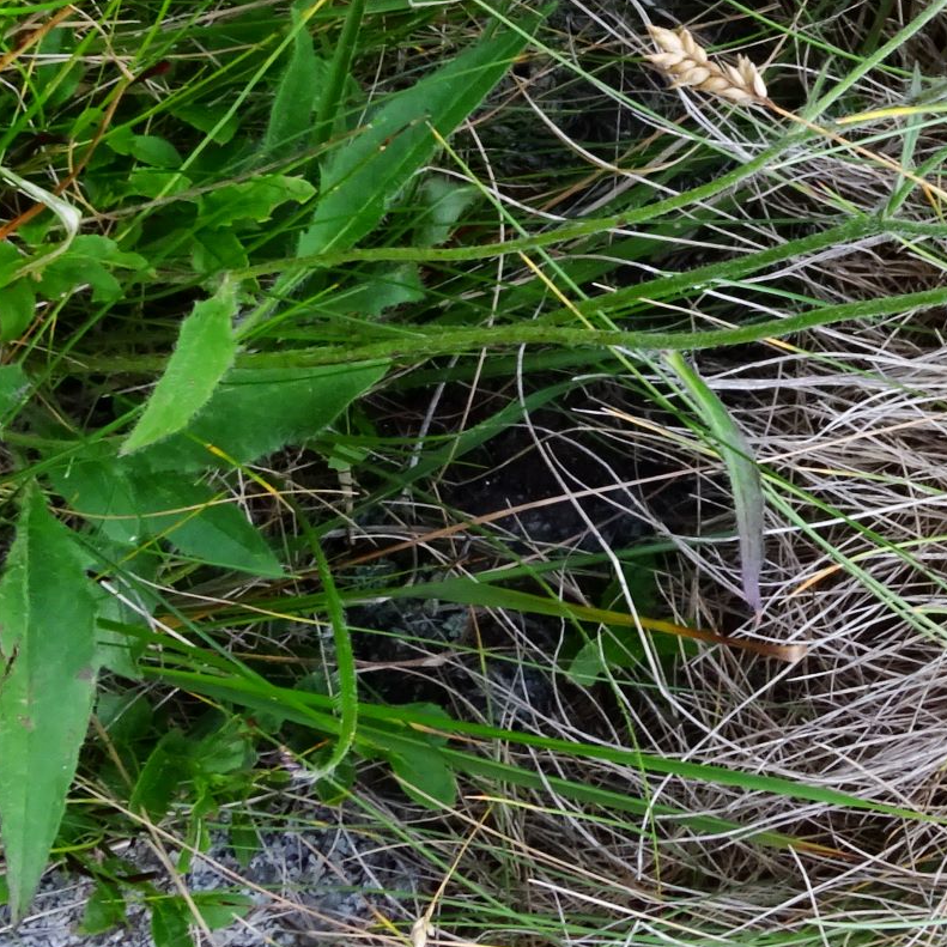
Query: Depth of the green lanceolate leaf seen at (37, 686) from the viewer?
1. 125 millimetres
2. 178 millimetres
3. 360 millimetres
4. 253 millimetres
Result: 4
